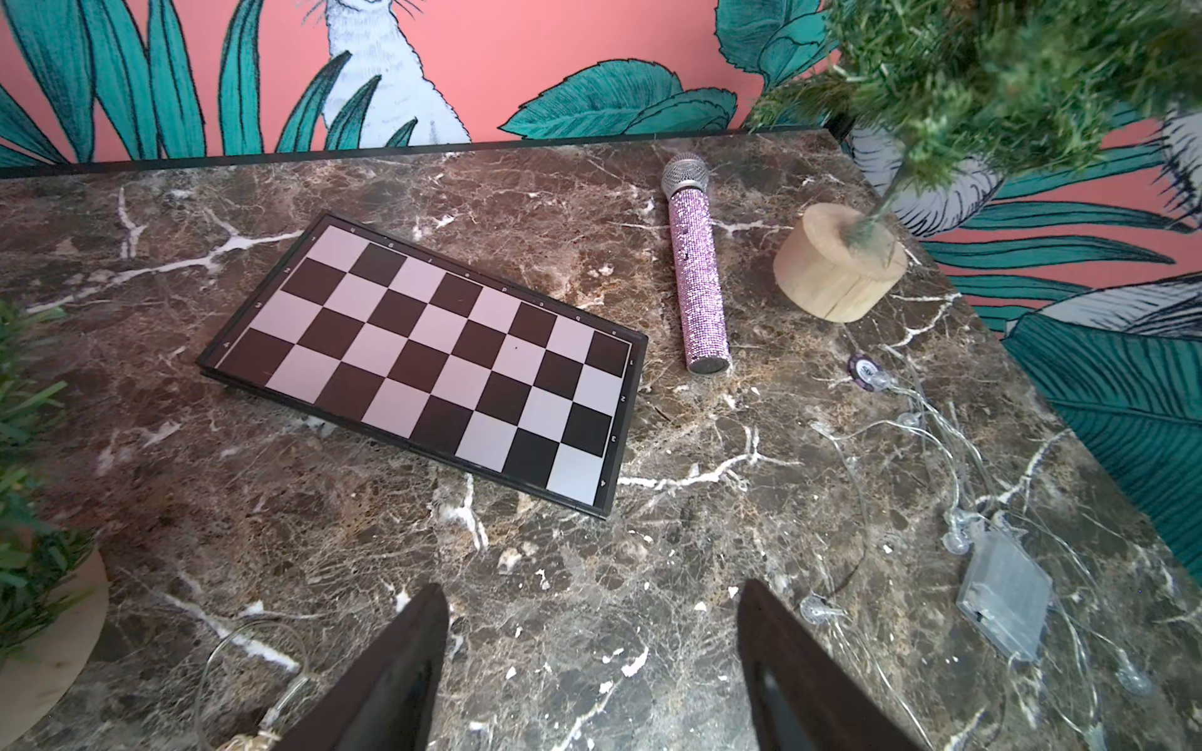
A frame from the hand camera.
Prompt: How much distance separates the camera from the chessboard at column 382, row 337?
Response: The chessboard at column 382, row 337 has a depth from the camera of 301 millimetres.

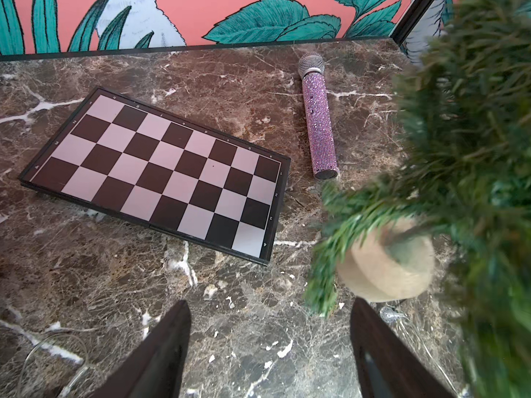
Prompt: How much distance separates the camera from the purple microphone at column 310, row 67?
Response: The purple microphone at column 310, row 67 has a depth from the camera of 445 millimetres.

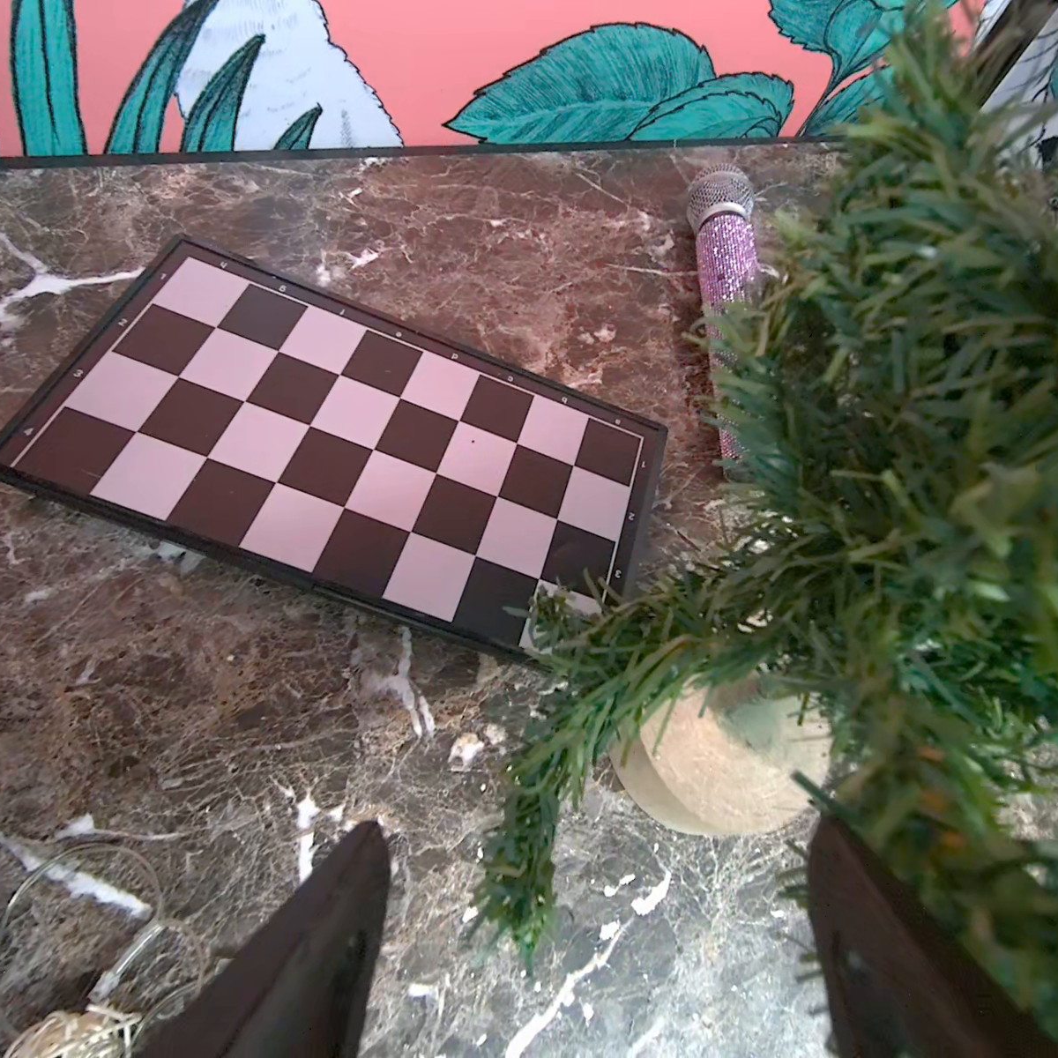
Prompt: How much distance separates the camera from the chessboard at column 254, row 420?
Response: The chessboard at column 254, row 420 has a depth from the camera of 281 millimetres.

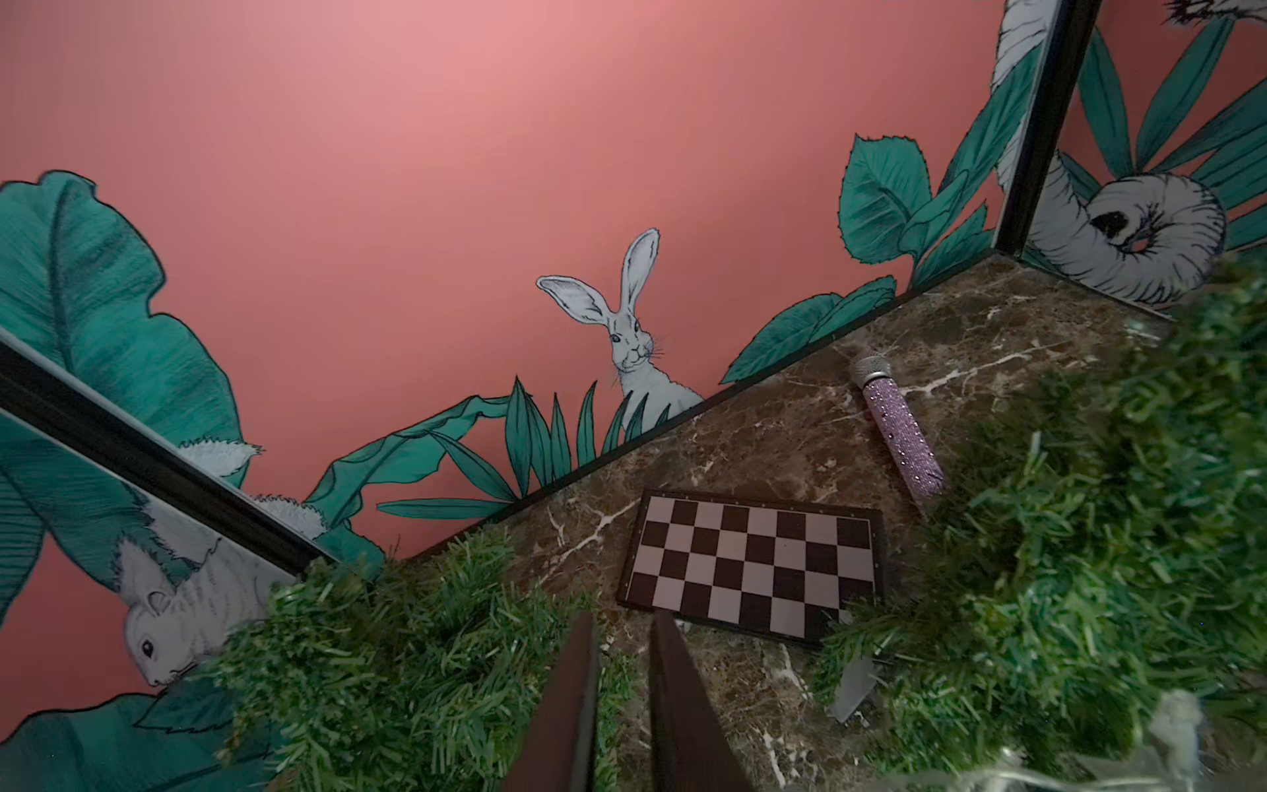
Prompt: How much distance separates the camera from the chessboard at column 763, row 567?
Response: The chessboard at column 763, row 567 has a depth from the camera of 495 millimetres.

